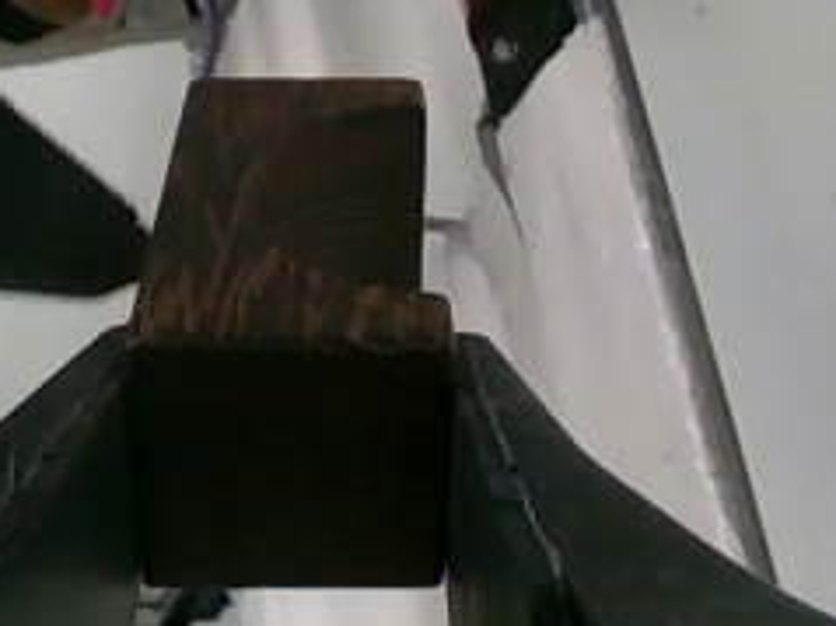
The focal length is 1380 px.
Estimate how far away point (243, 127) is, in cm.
15.9
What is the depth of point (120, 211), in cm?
17.4
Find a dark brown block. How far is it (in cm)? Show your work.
Position in the image: (295, 302)
Edges: (131, 332), (449, 332)
Span in the image = 449 − 131 = 318 px
Physical span ≈ 2.9 cm
Depth = focal length × physical span ÷ span in the image = 1380 × 2.9 ÷ 318 = 12.6 cm
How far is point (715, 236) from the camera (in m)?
0.472
